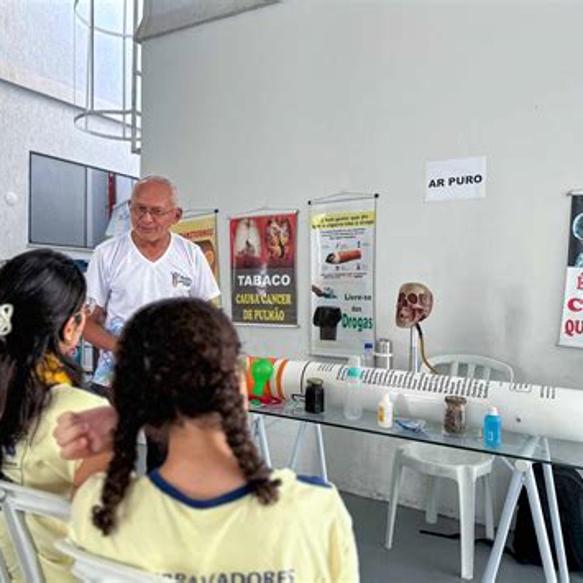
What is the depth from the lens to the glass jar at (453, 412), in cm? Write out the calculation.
Edges: (455, 395), (453, 434)
Actual size across the view ≈ 12.5 cm
Size in pixels = sqrt((455 - 453)^2 + (434 - 395)^2) = 39 px
Focal length ≈ 520 px
Depth = focal length * actual size / size in pixels = 520 * 12.5 / 39 = 166.7 cm
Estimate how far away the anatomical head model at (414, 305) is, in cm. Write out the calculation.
Edges: (410, 282), (410, 328)
Actual size across the view ≈ 19.1 cm
Size in pixels = 328 - 282 = 46 px
Depth = focal length * actual size / size in pixels = 520 * 19.1 / 46 = 215.9 cm
